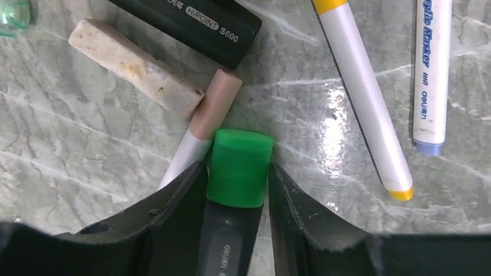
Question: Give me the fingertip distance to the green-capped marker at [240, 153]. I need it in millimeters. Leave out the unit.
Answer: 12

